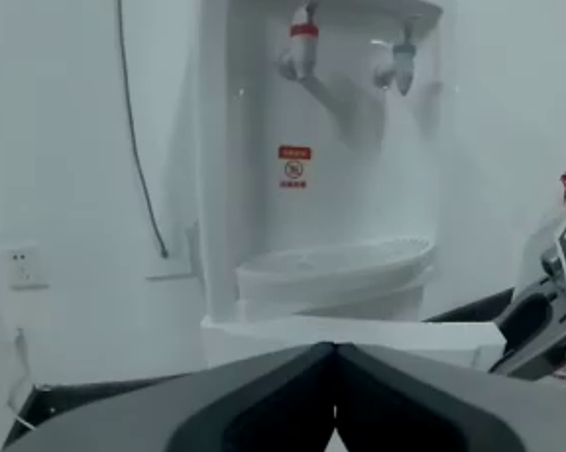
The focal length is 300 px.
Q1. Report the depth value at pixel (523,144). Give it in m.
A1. ~0.732 m

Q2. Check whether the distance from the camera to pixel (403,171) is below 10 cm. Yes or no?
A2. no

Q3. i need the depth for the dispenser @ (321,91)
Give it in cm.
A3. ~28.9 cm

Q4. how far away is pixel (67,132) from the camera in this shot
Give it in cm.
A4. ~44.0 cm

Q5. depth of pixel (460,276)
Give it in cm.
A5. ~77.0 cm

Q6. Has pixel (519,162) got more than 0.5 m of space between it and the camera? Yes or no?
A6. yes

